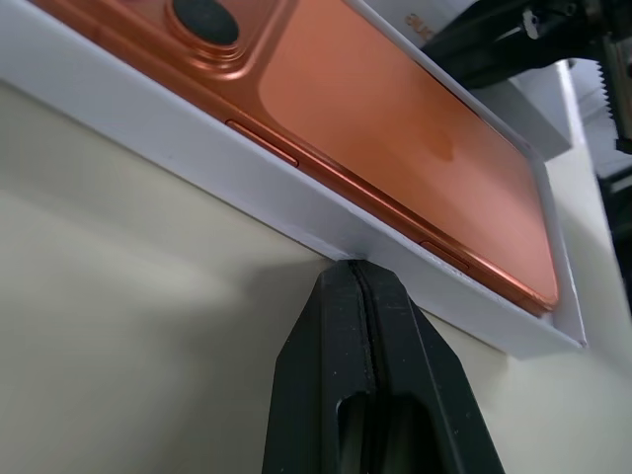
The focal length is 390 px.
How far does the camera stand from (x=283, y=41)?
96mm

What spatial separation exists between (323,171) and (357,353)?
1.65 inches

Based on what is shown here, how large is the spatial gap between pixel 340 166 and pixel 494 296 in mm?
55

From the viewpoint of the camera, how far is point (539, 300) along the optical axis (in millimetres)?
114

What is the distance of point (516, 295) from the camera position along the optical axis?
0.361ft

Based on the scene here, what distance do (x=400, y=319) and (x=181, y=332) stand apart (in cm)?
4.6

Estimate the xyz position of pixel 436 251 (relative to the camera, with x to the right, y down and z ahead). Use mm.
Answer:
(31, 3, 100)

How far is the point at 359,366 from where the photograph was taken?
58mm

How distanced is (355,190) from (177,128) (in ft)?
0.131

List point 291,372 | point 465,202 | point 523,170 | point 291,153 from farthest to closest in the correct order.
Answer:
point 523,170 → point 465,202 → point 291,153 → point 291,372

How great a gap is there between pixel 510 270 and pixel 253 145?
0.081m

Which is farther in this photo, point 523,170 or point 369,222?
point 523,170

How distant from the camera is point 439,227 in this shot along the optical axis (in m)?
0.100

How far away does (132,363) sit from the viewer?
75 mm

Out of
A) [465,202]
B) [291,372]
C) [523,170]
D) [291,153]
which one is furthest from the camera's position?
[523,170]

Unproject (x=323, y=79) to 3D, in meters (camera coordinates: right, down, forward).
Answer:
(0.002, -0.041, 0.099)

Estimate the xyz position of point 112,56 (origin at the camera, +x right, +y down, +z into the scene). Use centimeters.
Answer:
(-3.6, -3.2, 6.8)

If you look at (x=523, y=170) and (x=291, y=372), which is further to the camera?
(x=523, y=170)

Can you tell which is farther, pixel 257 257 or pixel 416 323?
pixel 257 257

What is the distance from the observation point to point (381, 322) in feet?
0.214

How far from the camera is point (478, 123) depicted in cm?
15.7

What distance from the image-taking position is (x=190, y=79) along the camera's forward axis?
0.074m
